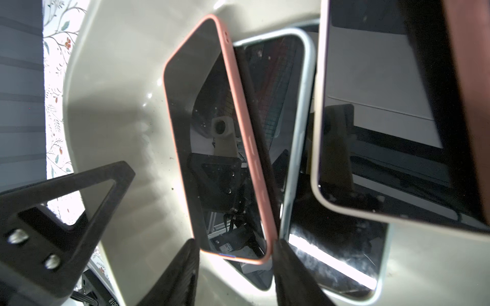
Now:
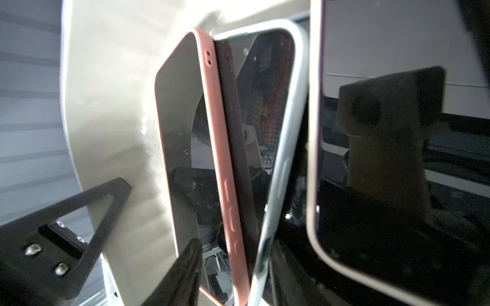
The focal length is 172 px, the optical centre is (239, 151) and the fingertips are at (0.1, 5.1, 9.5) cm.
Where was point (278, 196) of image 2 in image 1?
[296, 163]
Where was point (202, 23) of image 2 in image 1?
[220, 11]
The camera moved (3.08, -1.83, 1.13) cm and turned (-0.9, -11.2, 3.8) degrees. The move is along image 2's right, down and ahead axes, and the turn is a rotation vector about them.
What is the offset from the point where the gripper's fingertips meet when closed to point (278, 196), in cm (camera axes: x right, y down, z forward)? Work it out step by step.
Same point in image 1: (296, 163)
Lens distortion: small
With the camera's turn undone = (296, 163) rotated by (0.9, 11.2, -3.8) degrees = (337, 156)
Parallax in x = 337 − 278 = 59 px
Pixels from centre = 337 − 239 = 98 px
Depth = (focal length × move right − pixels from centre × move ahead) ÷ parallax = (172 × 3.08 − 98 × 1.13) ÷ 59 = (529.76 − 110.74) ÷ 59 = 419.02 ÷ 59 = 7.1 cm
Right of the camera = (x − centre x) × depth ÷ focal length = (278 − 239) × 7.1 ÷ 172 = 1.6 cm
Down from the camera = (y − centre y) × depth ÷ focal length = (196 − 151) × 7.1 ÷ 172 = 1.9 cm
From the fingertips = (right, down, depth) − fingertips = (1.6, 1.9, 7.1) − (0.1, 5.1, 9.5) = (1.5, -3.2, -2.4) cm
Is that point where the fingertips would close? no
